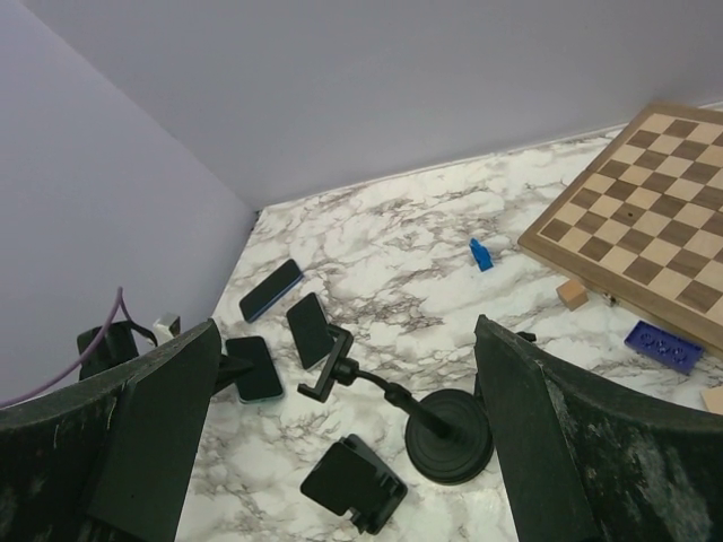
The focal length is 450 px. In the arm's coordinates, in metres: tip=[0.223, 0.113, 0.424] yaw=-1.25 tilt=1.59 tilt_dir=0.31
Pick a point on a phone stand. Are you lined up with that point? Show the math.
Phone stand: at (353, 480)
Going straight down, the gripper lands at: (580, 539)
Error right in the picture ≈ -0.213 m
Error up in the picture ≈ 0.070 m
Picture right, in the arm's axes = (cos(yaw), sin(yaw)) = (cos(-1.25), sin(-1.25)) = (0.315, -0.949)
Picture up, in the arm's axes = (-sin(yaw), cos(yaw)) = (0.949, 0.315)
Move = error right × picture right + error up × picture up = -0.213 × (0.315, -0.949) + 0.070 × (0.949, 0.315) = (-0.001, 0.224) m
New position = tip + move = (0.223, 0.113) + (-0.001, 0.224) = (0.222, 0.337) m
Length of the move = √((-0.001)² + 0.224²) = 0.224 m
Lined up (within 0.02 m)? 0.224 ≥ 0.02, so no
